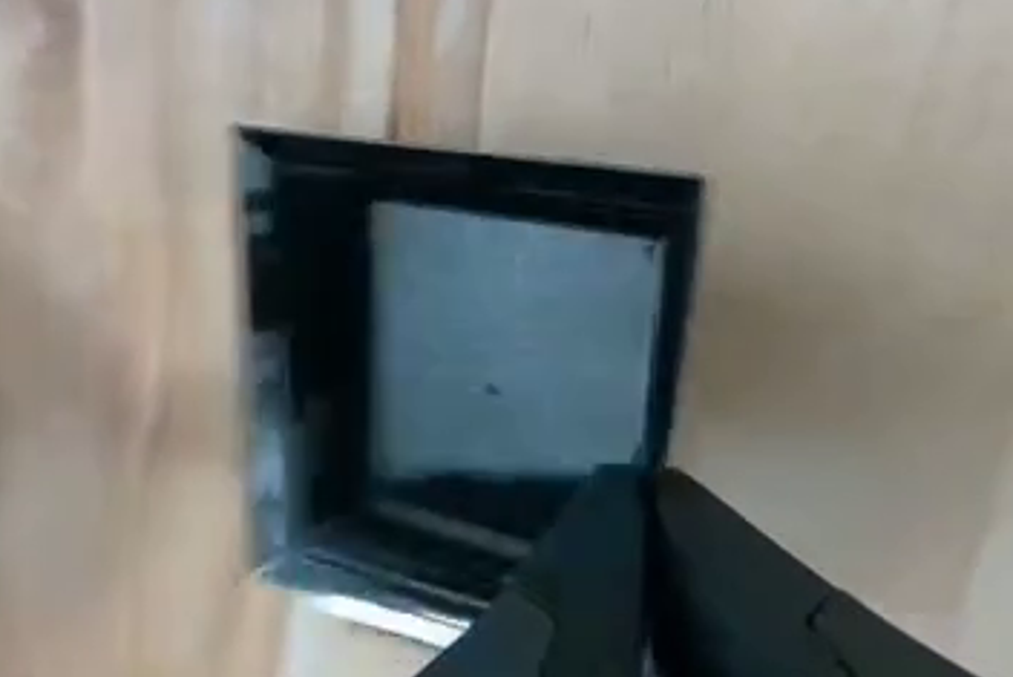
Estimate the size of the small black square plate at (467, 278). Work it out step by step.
True size ≈ 6.9 cm
Edges: (423, 608), (472, 155)
Size in the image = √((472 − 423)² + (608 − 155)²) = 456 px
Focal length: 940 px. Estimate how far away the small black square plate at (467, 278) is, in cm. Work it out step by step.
Distance = focal length × true size ÷ size in the image = 940 × 6.9 ÷ 456 = 14.2 cm
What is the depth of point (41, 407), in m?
0.147
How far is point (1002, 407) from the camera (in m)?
0.127
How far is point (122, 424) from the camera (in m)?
0.146
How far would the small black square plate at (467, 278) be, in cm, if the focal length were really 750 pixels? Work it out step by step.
Distance = focal length × true size ÷ size in the image = 750 × 6.9 ÷ 456 = 11.3 cm
